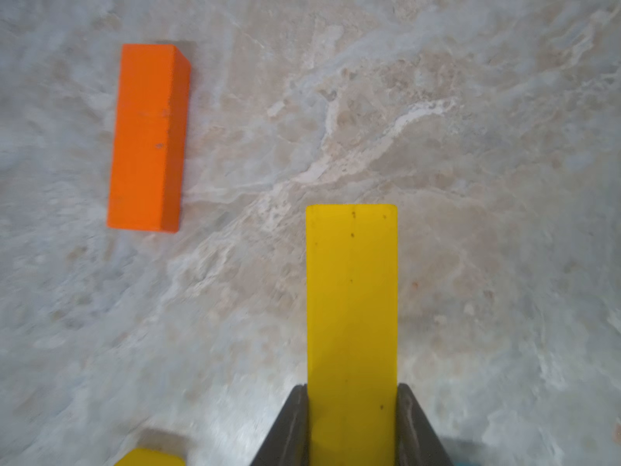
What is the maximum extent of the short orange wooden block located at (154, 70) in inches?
Around 3.6 inches
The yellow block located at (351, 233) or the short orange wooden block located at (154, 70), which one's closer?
The yellow block
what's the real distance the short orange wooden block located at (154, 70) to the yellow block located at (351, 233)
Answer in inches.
Around 5.6 inches
